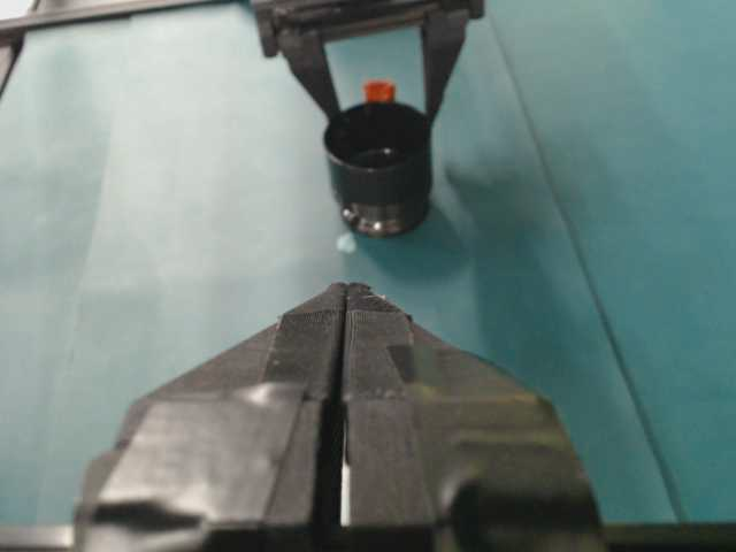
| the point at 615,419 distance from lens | 39.9 centimeters. |
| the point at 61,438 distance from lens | 42.0 centimeters. |
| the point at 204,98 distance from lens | 65.3 centimeters. |
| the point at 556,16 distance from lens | 69.9 centimeters. |
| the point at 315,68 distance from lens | 45.1 centimeters. |
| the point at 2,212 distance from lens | 56.9 centimeters. |
